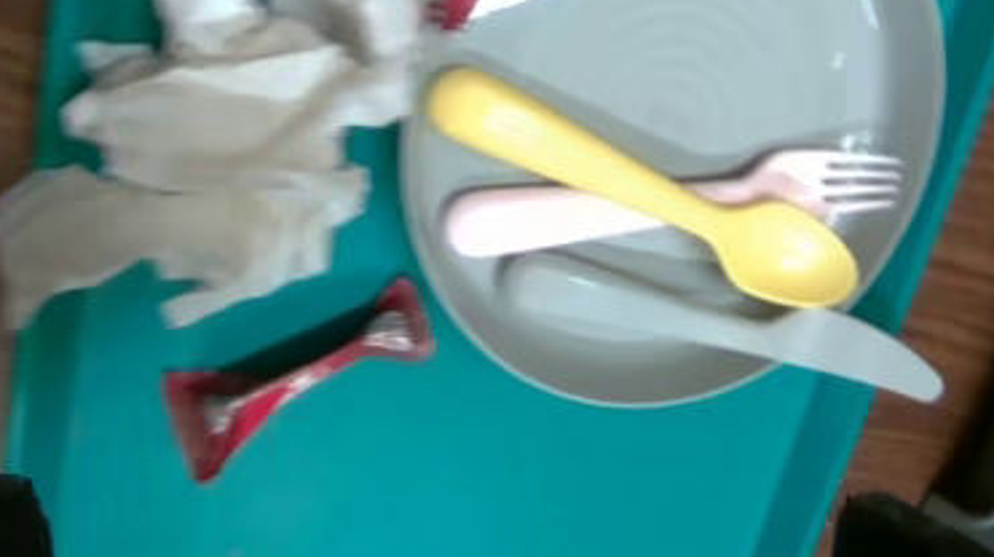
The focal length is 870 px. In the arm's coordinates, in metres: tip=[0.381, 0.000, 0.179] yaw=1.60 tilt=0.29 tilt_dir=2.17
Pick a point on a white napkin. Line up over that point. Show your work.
White napkin: pixel (215, 116)
Where the gripper would land: (306, 195)
Error right in the image ≈ -0.020 m
Error up in the image ≈ 0.021 m
Image right, in the arm's axes = (cos(yaw), sin(yaw)) = (cos(1.60), sin(1.60)) = (-0.029, 1.000)
Image up, in the arm's axes = (-sin(yaw), cos(yaw)) = (-1.000, -0.029)
Move = error right × image right + error up × image up = -0.020 × (-0.029, 1.000) + 0.021 × (-1.000, -0.029) = (-0.020, -0.021) m
Goal = tip + move = (0.381, 0.000) + (-0.020, -0.021) = (0.361, -0.021) m
Length of the move = √((-0.020)² + (-0.021)²) = 0.029 m
Lined up before moving (within 0.02 m)? 0.029 ≥ 0.02, so no
